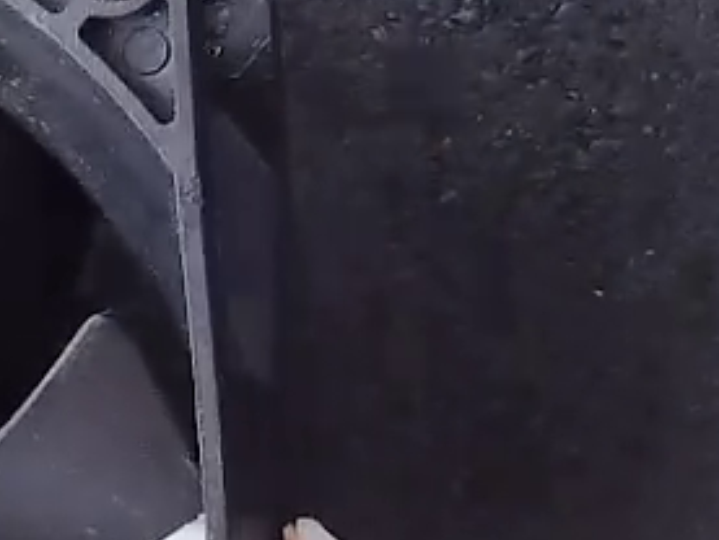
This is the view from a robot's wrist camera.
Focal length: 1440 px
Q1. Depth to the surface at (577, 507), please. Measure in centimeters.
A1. Roughly 13.9 centimeters.

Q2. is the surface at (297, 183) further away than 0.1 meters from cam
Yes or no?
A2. Yes.

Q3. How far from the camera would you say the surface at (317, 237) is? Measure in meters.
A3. Roughly 0.136 meters.

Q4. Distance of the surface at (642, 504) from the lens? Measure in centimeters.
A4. Roughly 13.8 centimeters.

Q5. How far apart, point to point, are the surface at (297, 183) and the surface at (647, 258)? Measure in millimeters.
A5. Roughly 34 millimeters.

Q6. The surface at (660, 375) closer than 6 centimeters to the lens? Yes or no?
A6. No.

